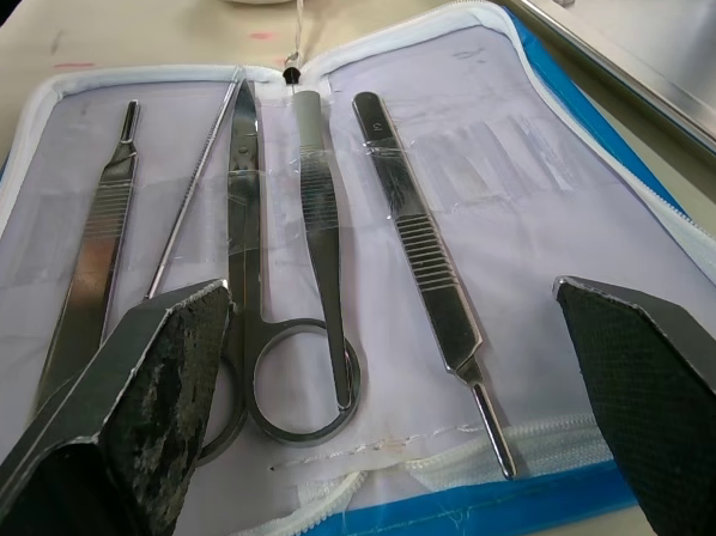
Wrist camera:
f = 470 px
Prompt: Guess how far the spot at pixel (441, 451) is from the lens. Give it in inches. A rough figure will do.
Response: 3

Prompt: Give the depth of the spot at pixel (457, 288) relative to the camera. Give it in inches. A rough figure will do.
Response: 4

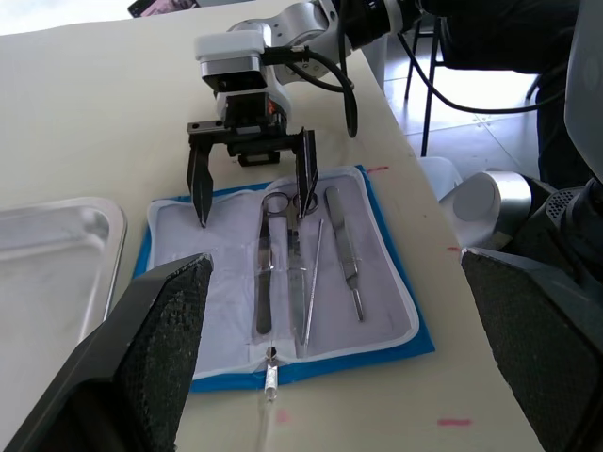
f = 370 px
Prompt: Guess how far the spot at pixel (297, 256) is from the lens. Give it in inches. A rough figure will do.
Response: 10

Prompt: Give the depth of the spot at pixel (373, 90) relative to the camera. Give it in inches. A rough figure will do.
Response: 16

